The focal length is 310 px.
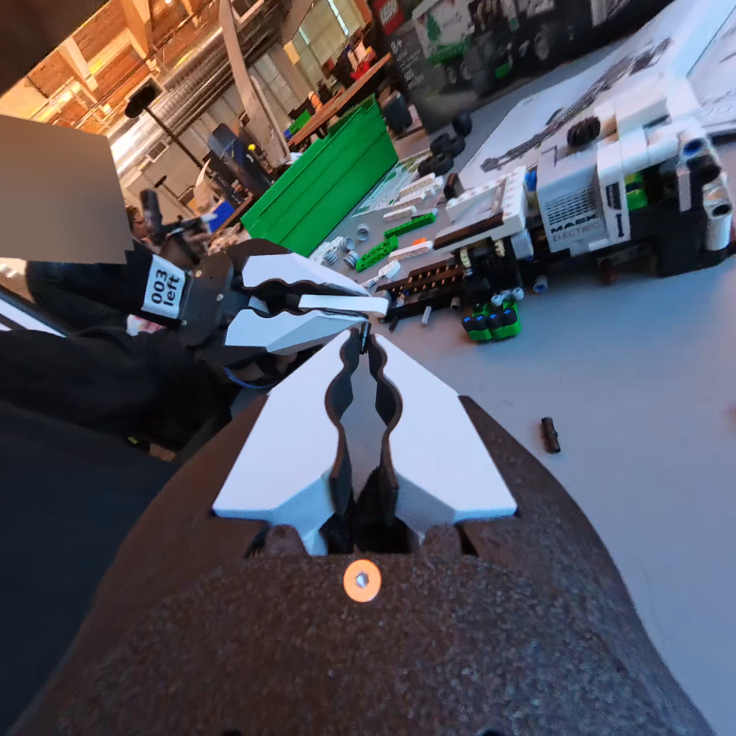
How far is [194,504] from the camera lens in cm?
6.5

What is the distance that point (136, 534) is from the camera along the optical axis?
0.06 metres

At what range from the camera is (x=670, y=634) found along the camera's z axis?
92 millimetres

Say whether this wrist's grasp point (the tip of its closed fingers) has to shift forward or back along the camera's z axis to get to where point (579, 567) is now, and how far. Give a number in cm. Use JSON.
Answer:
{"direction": "back", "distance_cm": 9.8}

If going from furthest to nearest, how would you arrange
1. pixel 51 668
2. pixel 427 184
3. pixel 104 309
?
pixel 104 309 → pixel 427 184 → pixel 51 668

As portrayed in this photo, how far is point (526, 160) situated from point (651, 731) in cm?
36.0

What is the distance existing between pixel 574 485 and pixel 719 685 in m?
0.06

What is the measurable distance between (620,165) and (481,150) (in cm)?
29.7

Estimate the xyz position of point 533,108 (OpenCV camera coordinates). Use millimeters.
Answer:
(186, -292, 348)

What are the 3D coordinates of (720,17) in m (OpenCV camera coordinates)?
(0.261, -0.260, 0.229)

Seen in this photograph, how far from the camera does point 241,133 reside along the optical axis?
124.9cm

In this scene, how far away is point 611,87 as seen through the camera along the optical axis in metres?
0.24

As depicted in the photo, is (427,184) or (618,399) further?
(427,184)

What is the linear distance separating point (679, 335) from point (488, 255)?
94mm

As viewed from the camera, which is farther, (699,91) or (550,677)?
(699,91)

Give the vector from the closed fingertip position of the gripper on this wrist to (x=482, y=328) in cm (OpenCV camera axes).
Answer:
(7.1, -0.9, 3.6)

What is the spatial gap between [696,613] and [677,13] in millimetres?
404

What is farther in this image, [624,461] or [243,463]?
[624,461]

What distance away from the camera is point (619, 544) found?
11.0cm

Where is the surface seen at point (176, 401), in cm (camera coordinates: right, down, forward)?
(-24.0, 4.2, 38.6)

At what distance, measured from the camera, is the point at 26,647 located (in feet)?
0.50

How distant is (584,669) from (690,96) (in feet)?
0.65

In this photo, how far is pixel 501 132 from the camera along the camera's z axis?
36.2cm

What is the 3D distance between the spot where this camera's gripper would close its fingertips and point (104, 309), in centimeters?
80.1

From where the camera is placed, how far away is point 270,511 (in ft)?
0.21

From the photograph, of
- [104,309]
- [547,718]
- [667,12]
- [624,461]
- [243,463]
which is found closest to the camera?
[547,718]

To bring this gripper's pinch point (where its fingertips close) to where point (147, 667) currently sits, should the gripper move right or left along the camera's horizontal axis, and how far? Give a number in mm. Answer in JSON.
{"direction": "left", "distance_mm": 29}
